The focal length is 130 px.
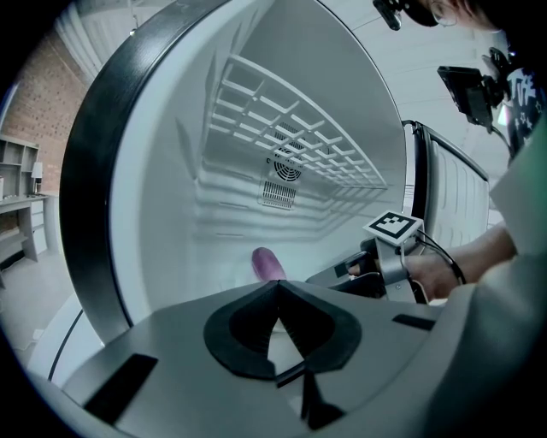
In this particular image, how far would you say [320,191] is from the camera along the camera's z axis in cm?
35.7

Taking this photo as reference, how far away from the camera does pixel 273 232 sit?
11.93 inches

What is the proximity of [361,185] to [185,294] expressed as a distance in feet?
1.519

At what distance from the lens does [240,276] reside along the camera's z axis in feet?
0.885

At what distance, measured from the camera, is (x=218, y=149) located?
0.203m

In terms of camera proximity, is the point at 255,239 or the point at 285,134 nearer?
the point at 285,134

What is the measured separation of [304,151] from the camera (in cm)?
18.8

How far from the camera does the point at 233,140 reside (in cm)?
21.2

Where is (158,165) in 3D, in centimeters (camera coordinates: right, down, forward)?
(-13.6, -6.2, 11.4)

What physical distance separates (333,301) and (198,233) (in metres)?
0.230

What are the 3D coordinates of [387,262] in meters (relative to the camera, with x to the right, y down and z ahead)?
(0.121, 0.048, 0.109)

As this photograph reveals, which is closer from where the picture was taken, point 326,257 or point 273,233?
point 273,233

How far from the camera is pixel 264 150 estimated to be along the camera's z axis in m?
0.206

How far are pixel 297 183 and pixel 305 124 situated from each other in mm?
184

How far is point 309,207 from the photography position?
13.76 inches

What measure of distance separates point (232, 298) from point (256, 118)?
0.565ft

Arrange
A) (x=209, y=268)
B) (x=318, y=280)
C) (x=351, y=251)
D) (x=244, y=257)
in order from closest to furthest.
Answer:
(x=318, y=280) < (x=209, y=268) < (x=244, y=257) < (x=351, y=251)

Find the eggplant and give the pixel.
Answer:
[267, 263]
